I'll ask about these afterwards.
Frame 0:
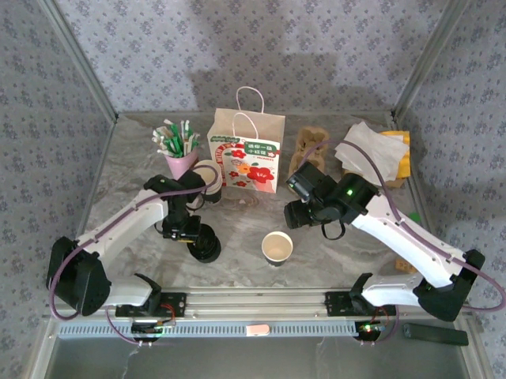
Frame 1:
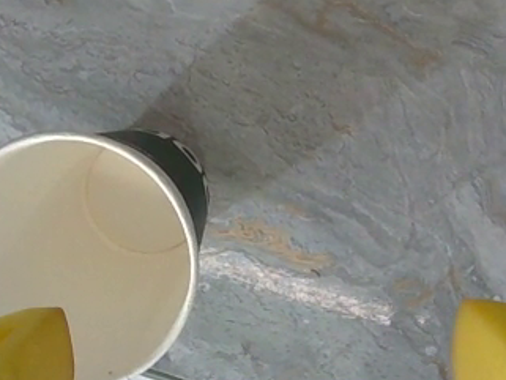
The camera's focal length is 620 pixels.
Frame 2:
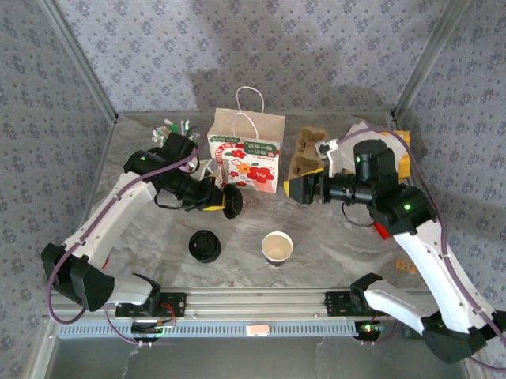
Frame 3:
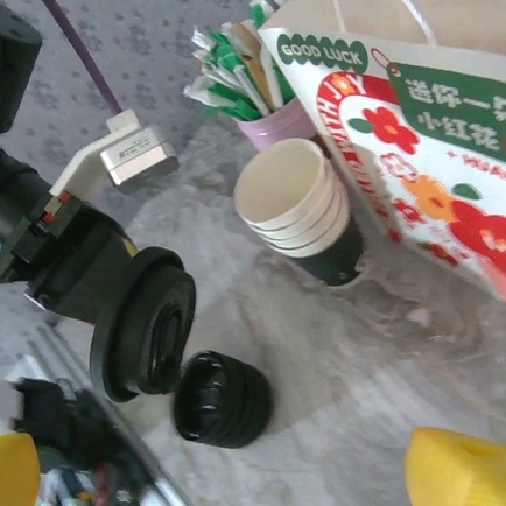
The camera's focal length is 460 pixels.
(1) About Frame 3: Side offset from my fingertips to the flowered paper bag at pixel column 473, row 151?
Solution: 15 cm right
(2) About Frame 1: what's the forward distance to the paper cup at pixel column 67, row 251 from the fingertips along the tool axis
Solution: 15 cm
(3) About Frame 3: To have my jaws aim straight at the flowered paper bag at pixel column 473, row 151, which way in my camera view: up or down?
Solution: Up
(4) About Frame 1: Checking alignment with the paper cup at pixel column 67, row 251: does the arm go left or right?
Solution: Left
